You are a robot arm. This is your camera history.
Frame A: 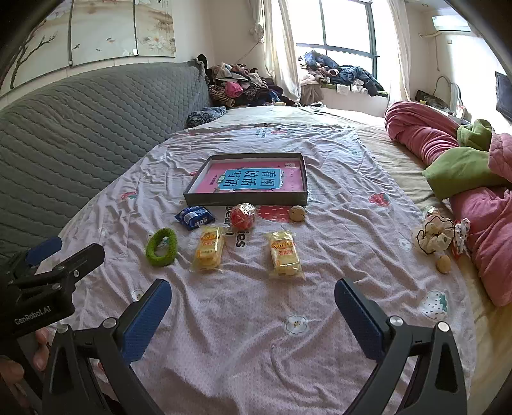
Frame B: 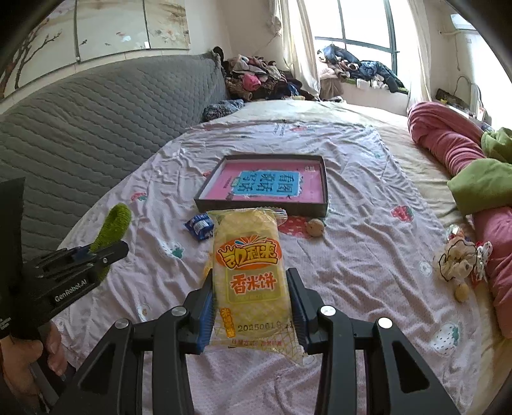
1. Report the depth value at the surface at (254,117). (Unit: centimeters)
109
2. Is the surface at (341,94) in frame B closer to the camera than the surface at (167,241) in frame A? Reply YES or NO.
NO
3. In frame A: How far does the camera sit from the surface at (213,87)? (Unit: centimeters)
162
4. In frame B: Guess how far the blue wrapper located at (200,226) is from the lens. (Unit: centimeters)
39
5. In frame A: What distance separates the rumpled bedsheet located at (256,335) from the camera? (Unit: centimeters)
22
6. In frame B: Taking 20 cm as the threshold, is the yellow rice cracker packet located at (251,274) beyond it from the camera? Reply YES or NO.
NO
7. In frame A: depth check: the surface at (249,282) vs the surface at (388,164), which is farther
surface at (388,164)
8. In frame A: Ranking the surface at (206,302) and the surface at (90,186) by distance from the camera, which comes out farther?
surface at (90,186)
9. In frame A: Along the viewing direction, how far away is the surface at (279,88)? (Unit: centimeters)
195
